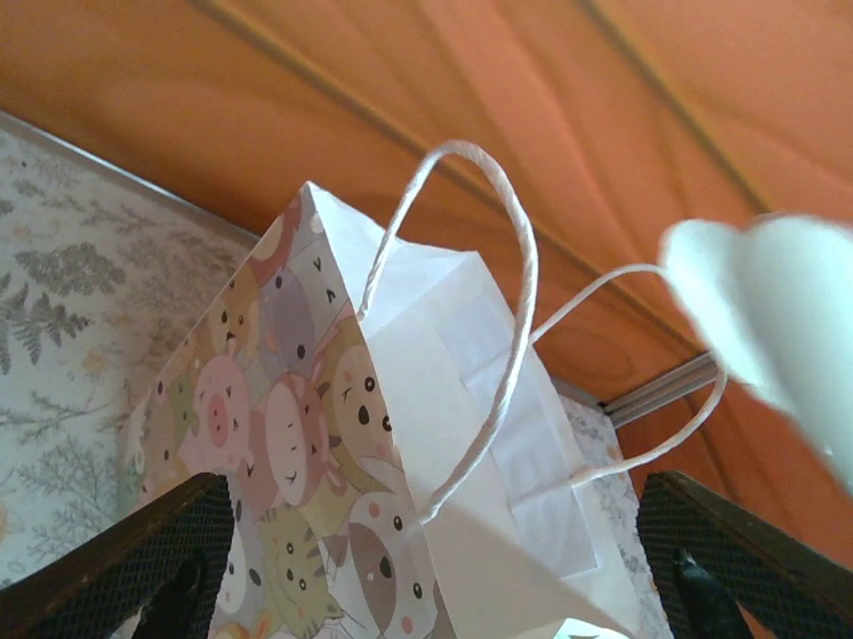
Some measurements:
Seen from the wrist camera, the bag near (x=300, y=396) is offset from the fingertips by 5.5 cm to the left.
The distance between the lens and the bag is 21.3 cm.
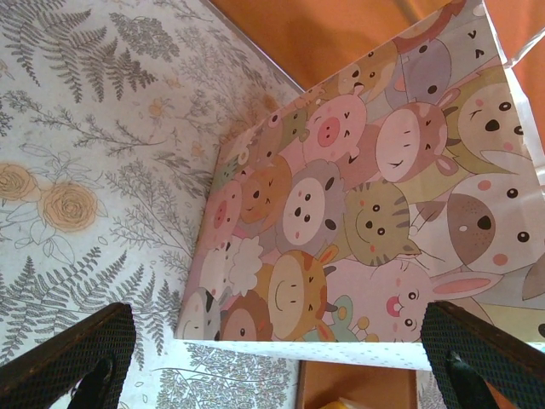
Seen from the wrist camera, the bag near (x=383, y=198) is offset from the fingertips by 6.1 cm to the right.
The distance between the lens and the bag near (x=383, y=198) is 19.1 cm.
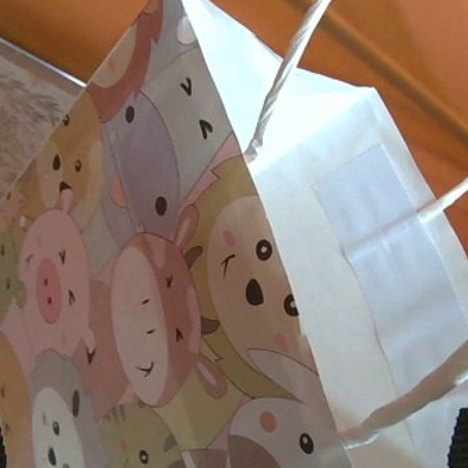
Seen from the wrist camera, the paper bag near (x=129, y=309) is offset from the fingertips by 3.2 cm to the left.
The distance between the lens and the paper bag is 17.9 cm.
